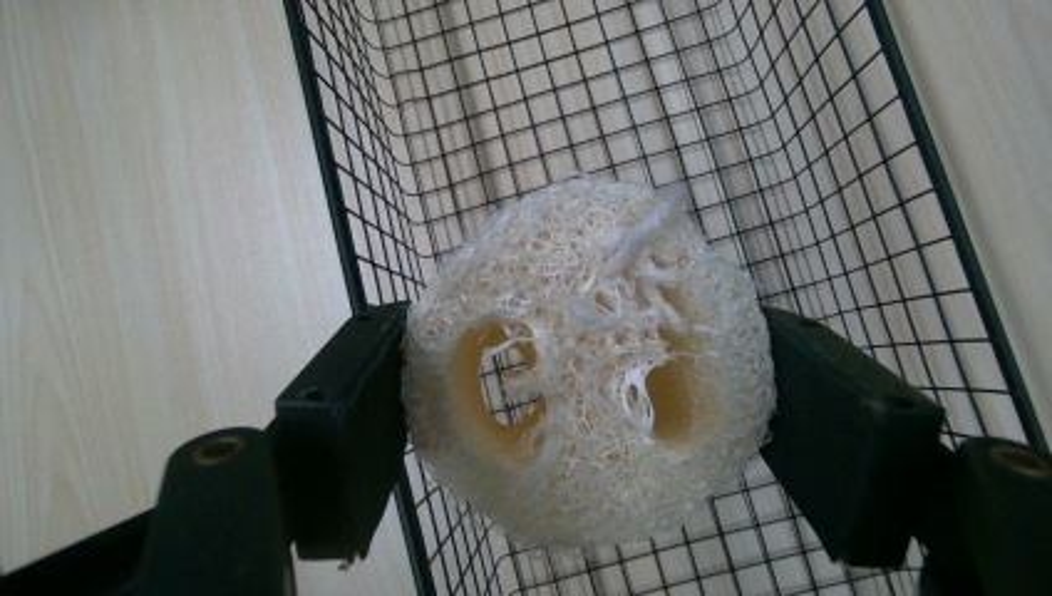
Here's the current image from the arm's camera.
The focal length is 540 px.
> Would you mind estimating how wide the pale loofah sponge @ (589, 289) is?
0.051 m
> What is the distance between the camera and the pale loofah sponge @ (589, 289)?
0.071 m
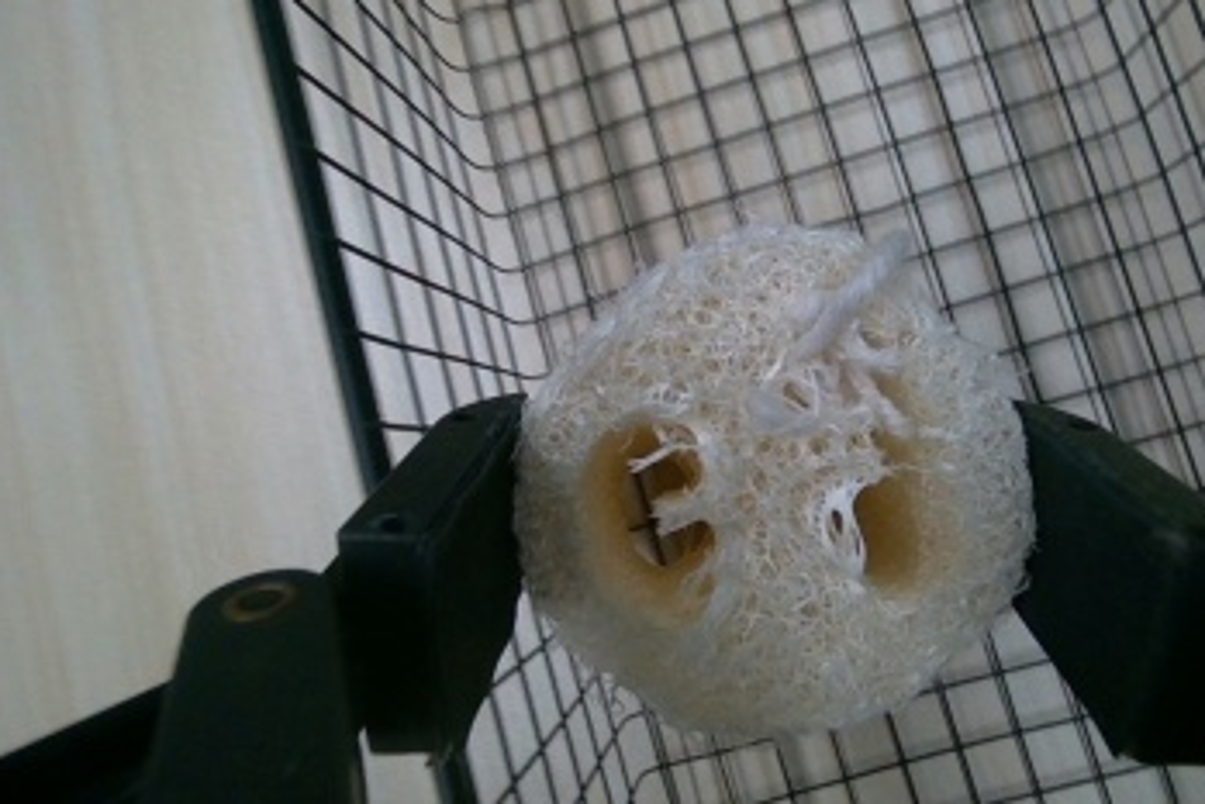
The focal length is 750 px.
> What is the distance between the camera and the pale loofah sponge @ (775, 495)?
0.072 m
